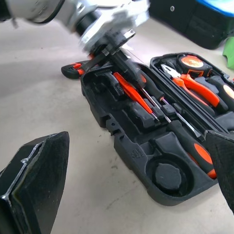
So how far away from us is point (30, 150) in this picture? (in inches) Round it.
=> 3 inches
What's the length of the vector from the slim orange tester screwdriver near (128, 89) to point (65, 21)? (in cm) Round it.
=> 14 centimeters
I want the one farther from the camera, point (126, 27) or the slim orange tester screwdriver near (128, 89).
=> the slim orange tester screwdriver near (128, 89)
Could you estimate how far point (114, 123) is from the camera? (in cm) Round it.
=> 26 centimeters
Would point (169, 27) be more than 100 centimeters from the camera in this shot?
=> no
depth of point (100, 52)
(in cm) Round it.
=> 31 centimeters
